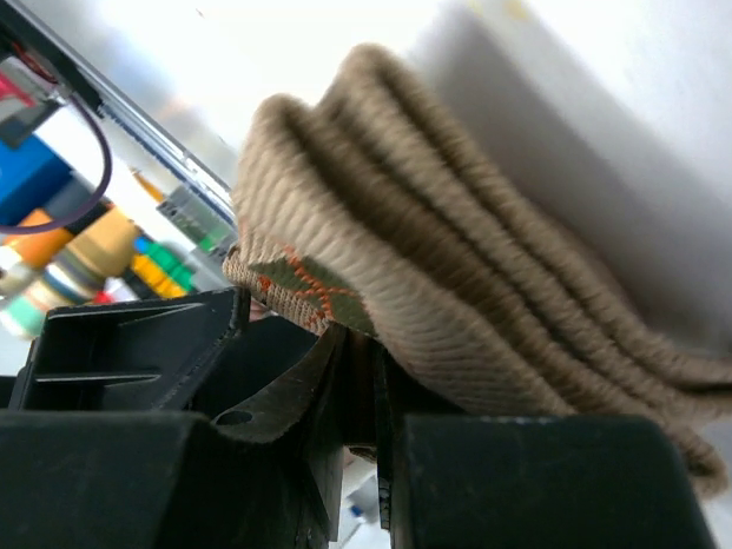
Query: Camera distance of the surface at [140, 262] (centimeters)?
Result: 212.5 centimeters.
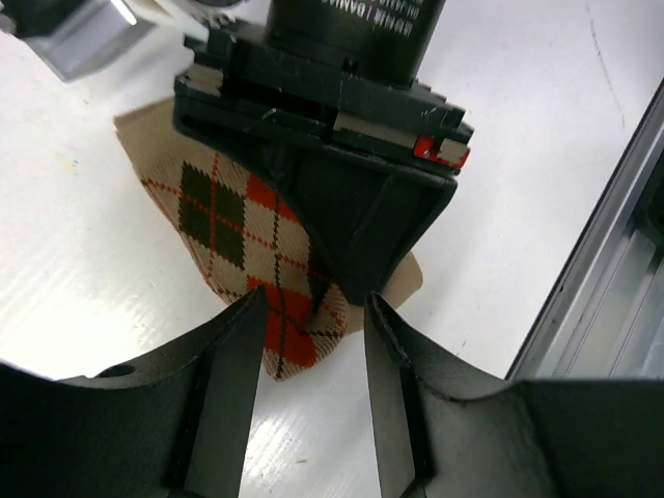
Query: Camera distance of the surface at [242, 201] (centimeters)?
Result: 20.9 centimeters.
